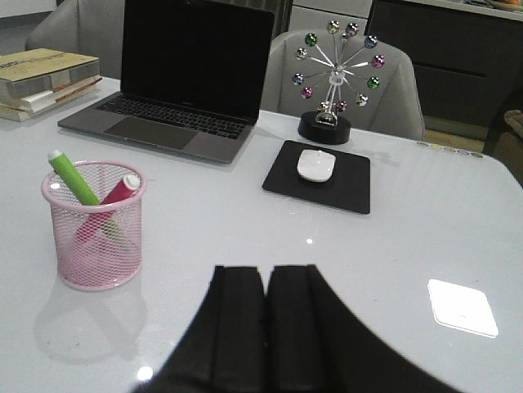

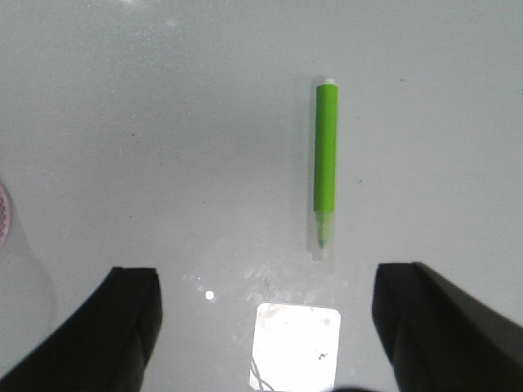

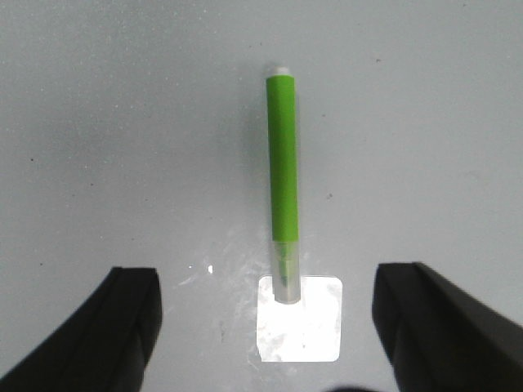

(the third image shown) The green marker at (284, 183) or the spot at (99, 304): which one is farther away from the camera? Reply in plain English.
The green marker at (284, 183), it's more distant.
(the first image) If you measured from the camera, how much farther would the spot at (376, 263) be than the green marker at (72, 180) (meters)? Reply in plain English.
Approximately 0.107 m.
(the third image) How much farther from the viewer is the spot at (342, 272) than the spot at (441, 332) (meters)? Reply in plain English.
Just about 0.159 m.
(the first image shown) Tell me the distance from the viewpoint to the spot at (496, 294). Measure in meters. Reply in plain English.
I'd say 0.469 m.
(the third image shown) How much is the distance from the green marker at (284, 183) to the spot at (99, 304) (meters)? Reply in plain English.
About 0.145 m, straight-line.
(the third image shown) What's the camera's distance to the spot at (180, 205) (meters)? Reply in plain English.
0.234 m, roughly.
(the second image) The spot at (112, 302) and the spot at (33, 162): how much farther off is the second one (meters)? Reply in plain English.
0.195 m, approximately.
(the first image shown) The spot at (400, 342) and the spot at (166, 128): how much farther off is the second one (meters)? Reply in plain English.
The gap is 0.331 m.
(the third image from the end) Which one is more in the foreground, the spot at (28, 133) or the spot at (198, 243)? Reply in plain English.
The spot at (198, 243), by the look of it.
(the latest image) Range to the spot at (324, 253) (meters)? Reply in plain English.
Roughly 0.241 m from the viewpoint.
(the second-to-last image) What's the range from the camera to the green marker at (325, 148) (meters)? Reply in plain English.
I'd say 0.288 m.
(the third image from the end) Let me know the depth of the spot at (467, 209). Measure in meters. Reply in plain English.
I'd say 0.639 m.
